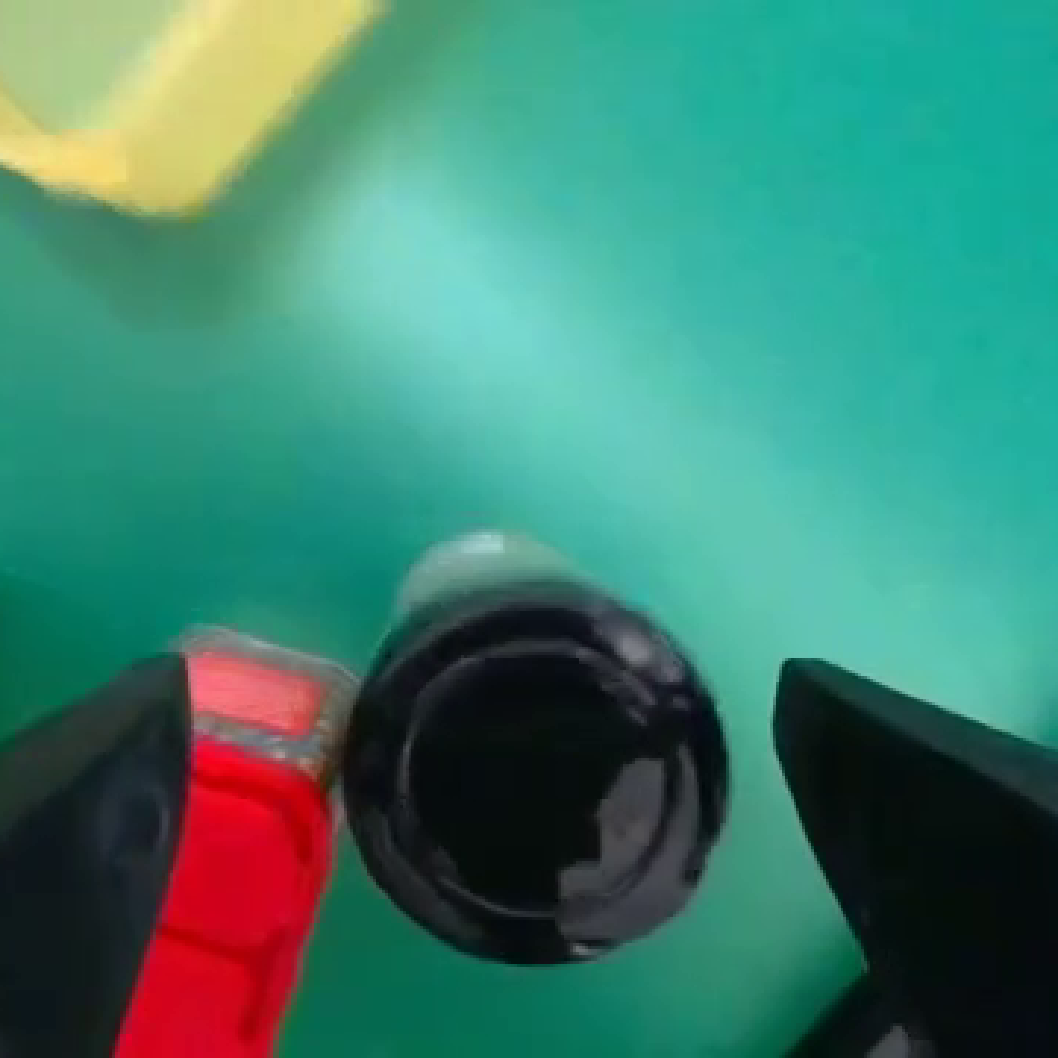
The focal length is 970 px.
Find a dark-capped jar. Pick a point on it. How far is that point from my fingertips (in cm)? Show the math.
Where the fingertips would meet: at (495, 699), depth: about 10.9 cm
Dark-capped jar: at (536, 780), depth: about 12.0 cm
Forward = object depth - fingertip depth = 12.0 - 10.9 = 1.1 cm
Right of the fingertips: about 0.6 cm
Down from the fingertips: about 1.2 cm
Straight-line distance = sqrt(forward^2 + right^2 + down^2) = sqrt(1.1^2 + 0.6^2 + 1.2^2) = 1.7 cm
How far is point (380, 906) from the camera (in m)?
0.22
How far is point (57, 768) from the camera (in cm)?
7.6
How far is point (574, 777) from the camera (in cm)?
12.0
